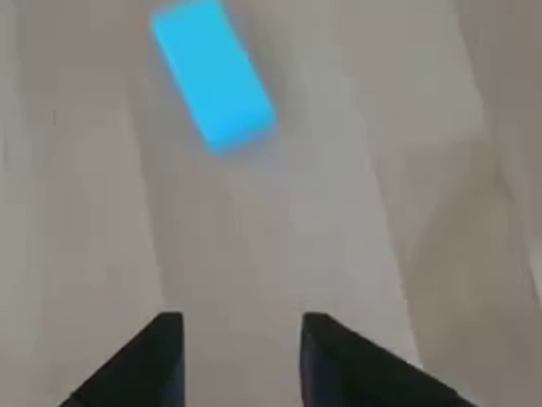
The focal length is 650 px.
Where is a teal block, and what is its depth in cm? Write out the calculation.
Position in the image: (215, 70)
Endpoints: (176, 88), (248, 54)
Size in pixels = √((248 - 176)² + (88 - 54)²) = 80 px
Real size ≈ 3.2 cm
Distance = focal length × real size / size in pixels = 650 × 3.2 / 80 = 26.0 cm
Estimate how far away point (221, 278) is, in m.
0.257
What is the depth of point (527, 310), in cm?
23.8
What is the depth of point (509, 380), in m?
0.235
